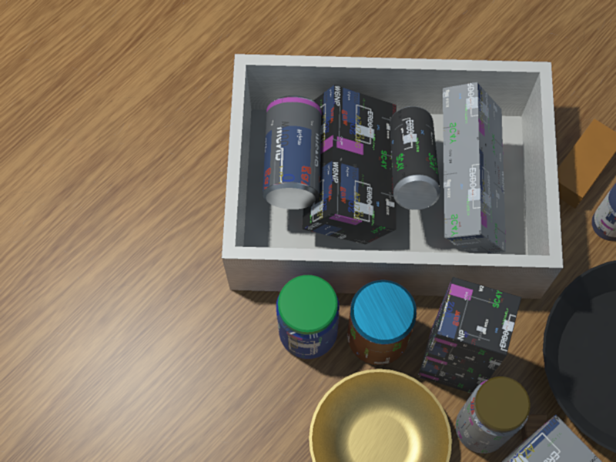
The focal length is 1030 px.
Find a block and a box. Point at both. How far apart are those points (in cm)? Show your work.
Block: pixel (585, 162), depth ≈ 128.4 cm
Box: pixel (353, 169), depth ≈ 122.5 cm
Offset across the image ≈ 29.1 cm
Depth offset = 128.4 − 122.5 = 5.9 cm
Distance = √(offset across the image² + depth offset²) = √(29.1² + 5.9²) = 29.7 cm
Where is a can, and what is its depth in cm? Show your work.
Pixel: (292, 152)
Opposite edges: (290, 209), (293, 95)
Apparent size = √((293 − 290)² + (209 − 95)²) = 114 px
True size ≈ 13.4 cm
Distance from the camera = focal length × true size ÷ apparent size = 1030 × 13.4 ÷ 114 = 121.1 cm
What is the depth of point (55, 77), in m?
1.372
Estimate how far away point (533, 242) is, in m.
1.247
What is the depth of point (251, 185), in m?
1.312
